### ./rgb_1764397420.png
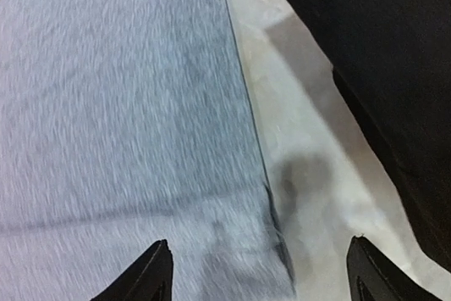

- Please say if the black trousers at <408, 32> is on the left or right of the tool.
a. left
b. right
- b.
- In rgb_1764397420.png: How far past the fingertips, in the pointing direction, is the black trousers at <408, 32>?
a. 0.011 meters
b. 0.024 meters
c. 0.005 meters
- b.
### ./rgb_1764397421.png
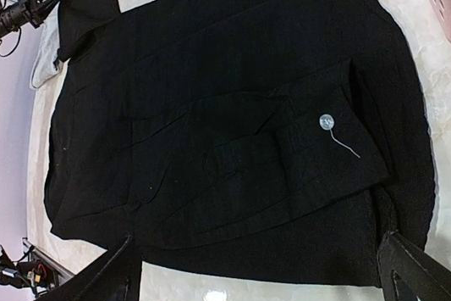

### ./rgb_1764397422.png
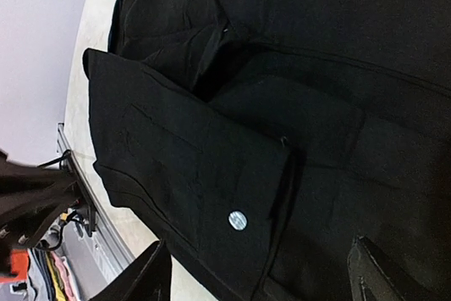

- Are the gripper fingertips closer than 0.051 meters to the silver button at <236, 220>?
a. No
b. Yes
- a.
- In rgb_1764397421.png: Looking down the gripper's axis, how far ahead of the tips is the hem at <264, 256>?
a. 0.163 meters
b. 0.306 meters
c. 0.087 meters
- c.
